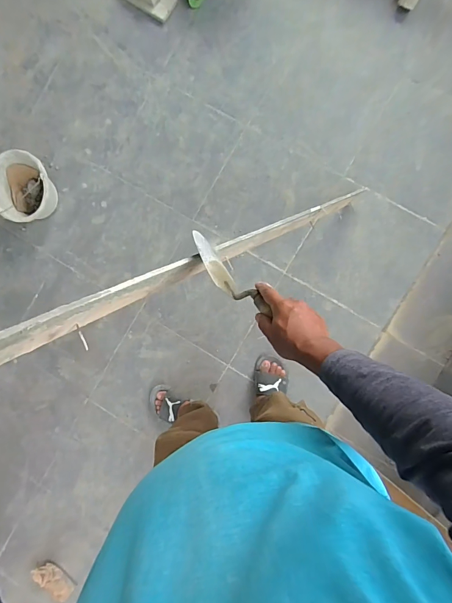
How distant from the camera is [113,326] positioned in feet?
4.567

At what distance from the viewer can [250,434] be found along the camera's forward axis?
1.362ft

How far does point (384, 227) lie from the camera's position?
1334 millimetres

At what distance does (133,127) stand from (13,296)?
0.839m

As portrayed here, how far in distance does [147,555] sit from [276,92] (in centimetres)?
152.7

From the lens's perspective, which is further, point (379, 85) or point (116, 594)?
point (379, 85)

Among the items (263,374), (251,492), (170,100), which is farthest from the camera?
(170,100)

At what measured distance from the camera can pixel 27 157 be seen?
1362 millimetres

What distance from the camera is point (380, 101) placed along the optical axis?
4.471 ft

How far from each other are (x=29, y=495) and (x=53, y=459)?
0.181 meters

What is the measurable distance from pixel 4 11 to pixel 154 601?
2.092 metres

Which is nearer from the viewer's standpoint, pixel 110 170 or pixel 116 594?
pixel 116 594

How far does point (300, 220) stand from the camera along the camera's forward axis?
0.985 meters

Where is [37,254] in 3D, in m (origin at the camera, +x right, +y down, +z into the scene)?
(-0.771, -0.186, 1.469)

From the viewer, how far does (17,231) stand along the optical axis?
1.487 m

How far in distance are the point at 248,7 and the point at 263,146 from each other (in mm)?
553

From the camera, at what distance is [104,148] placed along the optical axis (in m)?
1.470

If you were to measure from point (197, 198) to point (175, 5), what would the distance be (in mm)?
740

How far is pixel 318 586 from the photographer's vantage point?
0.182 meters

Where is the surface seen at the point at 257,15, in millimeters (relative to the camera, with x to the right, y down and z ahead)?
(117, -1094, 1476)

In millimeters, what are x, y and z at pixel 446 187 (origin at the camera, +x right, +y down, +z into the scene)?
(793, -403, 1351)

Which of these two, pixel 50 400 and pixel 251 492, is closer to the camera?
pixel 251 492

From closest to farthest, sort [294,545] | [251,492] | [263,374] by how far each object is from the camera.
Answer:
[294,545] < [251,492] < [263,374]
